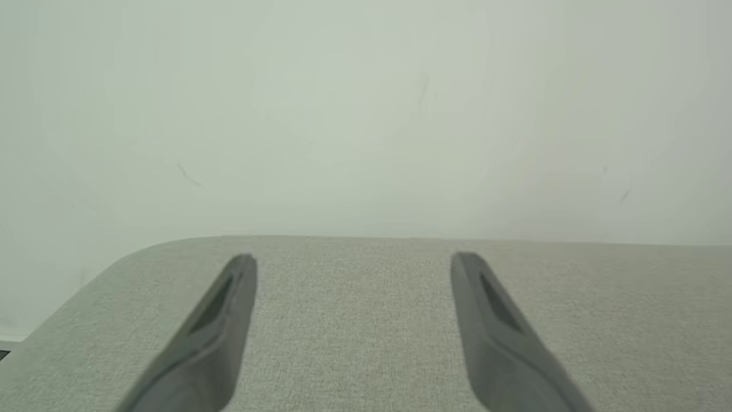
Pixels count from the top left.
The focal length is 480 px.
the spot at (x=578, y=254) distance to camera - 0.451 m
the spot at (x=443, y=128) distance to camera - 0.617 m
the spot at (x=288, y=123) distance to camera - 0.628 m
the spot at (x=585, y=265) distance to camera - 0.421 m
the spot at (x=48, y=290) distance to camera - 0.744 m
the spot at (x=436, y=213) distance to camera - 0.654 m
